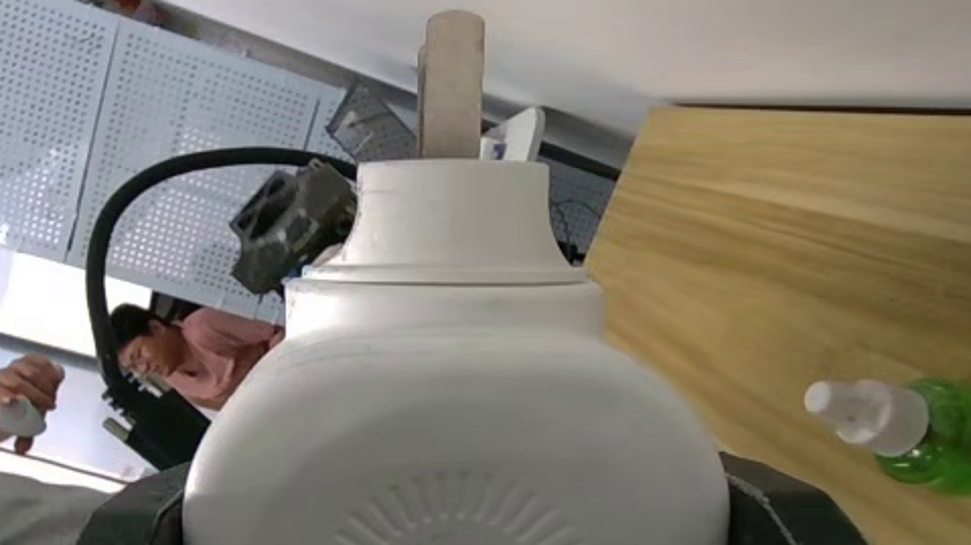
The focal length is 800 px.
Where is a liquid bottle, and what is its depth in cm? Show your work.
Location: (935, 434)
Edge pixels: (912, 383), (912, 483)
Size in the image = 483 - 383 = 100 px
Physical size ≈ 3.9 cm
Distance from the camera = focal length · physical size / size in the image = 800 · 3.9 / 100 = 31.2 cm
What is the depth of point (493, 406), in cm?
7.4
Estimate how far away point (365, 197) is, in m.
0.086
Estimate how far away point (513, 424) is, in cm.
7.5
